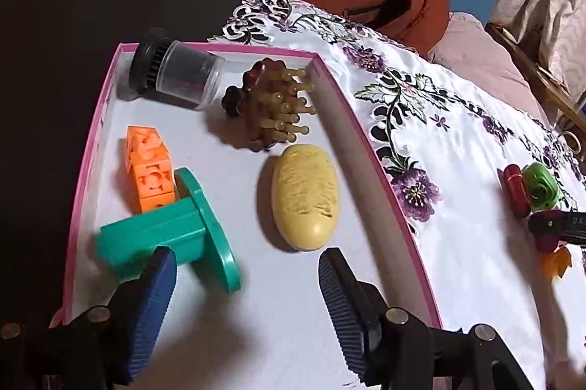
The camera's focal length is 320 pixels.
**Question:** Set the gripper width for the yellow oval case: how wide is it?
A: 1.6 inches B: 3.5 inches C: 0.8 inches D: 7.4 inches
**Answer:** A: 1.6 inches

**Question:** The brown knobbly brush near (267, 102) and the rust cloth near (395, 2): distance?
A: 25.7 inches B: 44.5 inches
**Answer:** A: 25.7 inches

